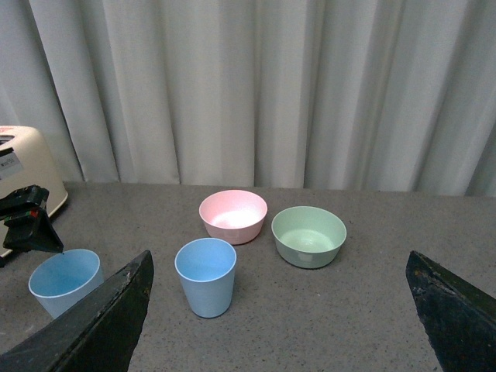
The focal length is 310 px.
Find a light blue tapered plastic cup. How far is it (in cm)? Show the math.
Pixel: (205, 261)
Opposite edges: (205, 238), (205, 317)
Size in the image = 317 - 238 = 79 px
True size ~ 10.0 cm
Depth = focal length * true size / size in the image = 310 * 10.0 / 79 = 39.2 cm
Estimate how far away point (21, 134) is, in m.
0.534
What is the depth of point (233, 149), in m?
0.656
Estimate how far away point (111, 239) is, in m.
0.543
